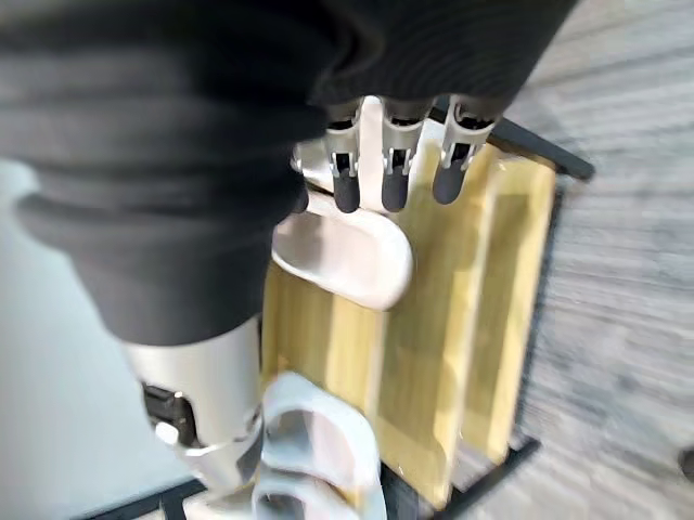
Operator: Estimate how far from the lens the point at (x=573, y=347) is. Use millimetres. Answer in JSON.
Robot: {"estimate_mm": 580}
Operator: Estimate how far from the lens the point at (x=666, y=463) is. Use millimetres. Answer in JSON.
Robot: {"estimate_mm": 487}
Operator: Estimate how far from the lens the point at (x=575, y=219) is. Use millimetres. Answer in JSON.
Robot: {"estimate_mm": 568}
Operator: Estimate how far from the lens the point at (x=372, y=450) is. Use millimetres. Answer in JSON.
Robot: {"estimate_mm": 341}
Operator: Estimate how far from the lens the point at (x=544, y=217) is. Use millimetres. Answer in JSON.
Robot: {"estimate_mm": 533}
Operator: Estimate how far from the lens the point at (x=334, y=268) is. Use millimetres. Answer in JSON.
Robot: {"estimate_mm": 355}
